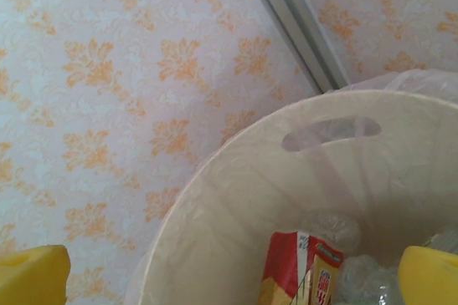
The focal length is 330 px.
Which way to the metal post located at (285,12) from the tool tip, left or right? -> Compared with the jaws, the metal post located at (285,12) is off to the right.
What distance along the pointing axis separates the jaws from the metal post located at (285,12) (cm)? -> Measured along the approach axis, the fingertips are short of the metal post located at (285,12) by 33.9 centimetres.
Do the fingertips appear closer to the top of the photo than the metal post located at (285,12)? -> No.
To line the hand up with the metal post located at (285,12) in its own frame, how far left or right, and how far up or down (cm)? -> The alignment correction needed for the metal post located at (285,12) in the gripper's frame is 5.9 centimetres right and 4.0 centimetres up.
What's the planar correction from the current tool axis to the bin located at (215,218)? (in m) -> To line the gripper up with the bin located at (215,218) in its own frame, it should move 0.019 metres left and 0.133 metres down.
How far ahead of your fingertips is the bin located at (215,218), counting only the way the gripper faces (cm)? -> The along-axis distance from the fingertips to the bin located at (215,218) works out to 18.0 centimetres.
